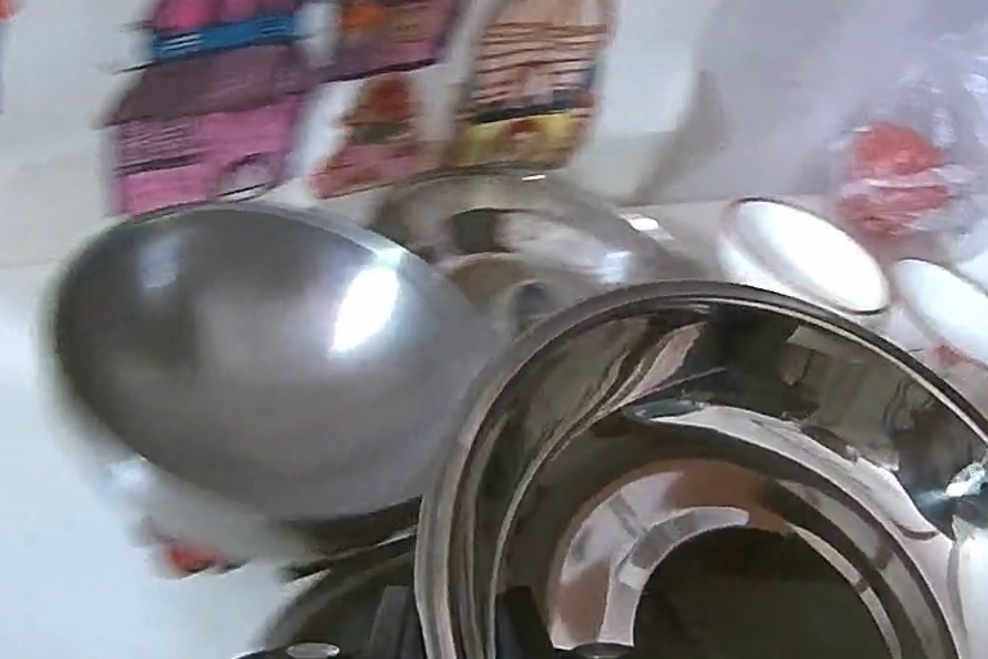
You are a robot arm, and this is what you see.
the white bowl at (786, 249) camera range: 17.9 inches.
